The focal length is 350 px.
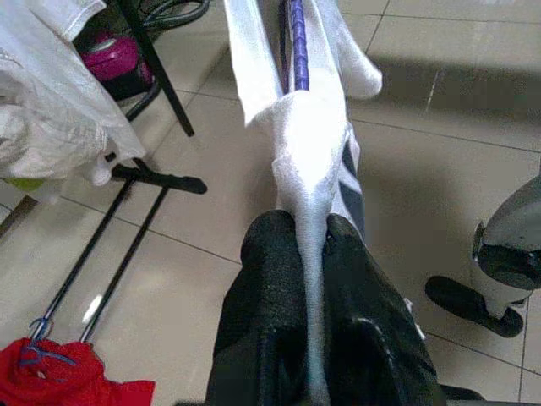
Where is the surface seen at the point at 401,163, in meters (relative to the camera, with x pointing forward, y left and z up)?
(0.922, -0.340, 0.115)

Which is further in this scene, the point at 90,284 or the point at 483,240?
the point at 90,284

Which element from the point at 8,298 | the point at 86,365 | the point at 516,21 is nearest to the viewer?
the point at 86,365

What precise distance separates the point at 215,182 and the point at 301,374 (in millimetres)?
930

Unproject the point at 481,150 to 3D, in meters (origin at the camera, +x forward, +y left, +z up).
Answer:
(0.907, -0.546, 0.150)

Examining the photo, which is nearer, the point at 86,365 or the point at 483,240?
the point at 483,240

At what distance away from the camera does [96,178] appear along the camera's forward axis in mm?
768

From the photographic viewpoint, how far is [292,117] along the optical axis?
84 millimetres

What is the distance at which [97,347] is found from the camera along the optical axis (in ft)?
2.61

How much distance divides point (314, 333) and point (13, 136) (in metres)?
0.70

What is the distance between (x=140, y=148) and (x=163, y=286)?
340 mm

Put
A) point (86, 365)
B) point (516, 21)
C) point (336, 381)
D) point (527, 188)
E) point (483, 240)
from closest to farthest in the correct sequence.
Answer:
point (336, 381) < point (527, 188) < point (483, 240) < point (86, 365) < point (516, 21)

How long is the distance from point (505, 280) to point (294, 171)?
20.81 inches

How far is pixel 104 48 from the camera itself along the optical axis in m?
1.09

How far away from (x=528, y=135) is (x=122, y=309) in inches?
44.68

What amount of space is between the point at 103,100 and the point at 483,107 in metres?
0.99

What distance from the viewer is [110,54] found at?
43.20 inches

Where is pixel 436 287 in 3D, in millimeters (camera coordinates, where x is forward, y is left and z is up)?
(733, -344, -173)

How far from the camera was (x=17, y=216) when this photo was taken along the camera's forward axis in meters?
1.03

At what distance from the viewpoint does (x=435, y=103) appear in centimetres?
100.4

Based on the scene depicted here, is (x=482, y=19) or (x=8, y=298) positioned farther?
(x=482, y=19)

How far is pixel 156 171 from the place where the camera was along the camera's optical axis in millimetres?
1028

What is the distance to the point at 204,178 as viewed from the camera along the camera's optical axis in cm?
98.2
